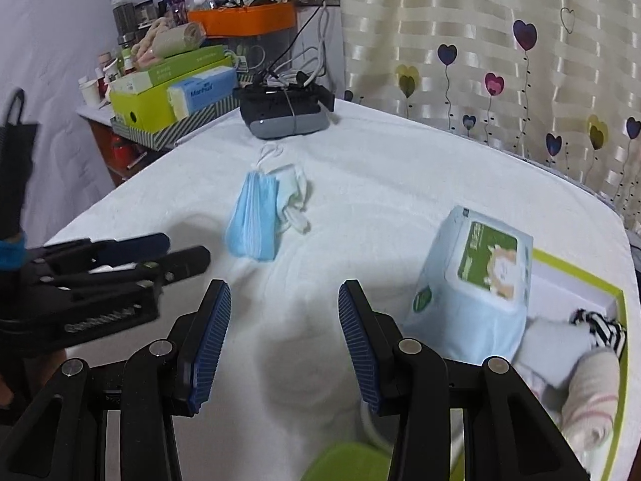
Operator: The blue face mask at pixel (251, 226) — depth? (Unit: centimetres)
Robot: 29.6cm.
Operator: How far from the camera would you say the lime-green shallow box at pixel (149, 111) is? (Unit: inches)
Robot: 22.1in.
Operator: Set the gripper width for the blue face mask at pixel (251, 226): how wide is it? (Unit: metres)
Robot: 0.043m.
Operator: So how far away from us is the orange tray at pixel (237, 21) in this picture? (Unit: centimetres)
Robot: 66.2cm.
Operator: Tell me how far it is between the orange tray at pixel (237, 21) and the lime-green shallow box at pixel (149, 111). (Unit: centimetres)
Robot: 33.2cm.
